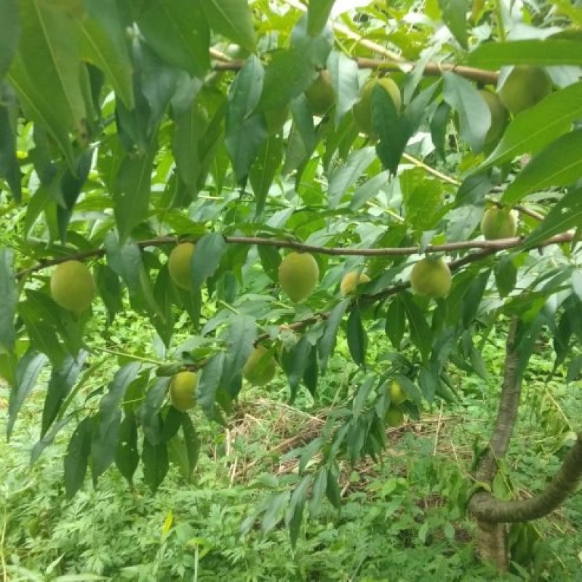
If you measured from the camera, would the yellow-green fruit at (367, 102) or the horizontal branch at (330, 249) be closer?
Of the yellow-green fruit at (367, 102) and the horizontal branch at (330, 249), the camera is closer to the yellow-green fruit.
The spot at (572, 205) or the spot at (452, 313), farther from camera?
Between the spot at (572, 205) and the spot at (452, 313), the object deeper in the scene is the spot at (452, 313).
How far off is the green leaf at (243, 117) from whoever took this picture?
The camera depth at the green leaf at (243, 117) is 87.9 centimetres.
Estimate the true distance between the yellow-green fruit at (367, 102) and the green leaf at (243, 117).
The actual distance between the yellow-green fruit at (367, 102) and the green leaf at (243, 117) is close to 16.1 centimetres.
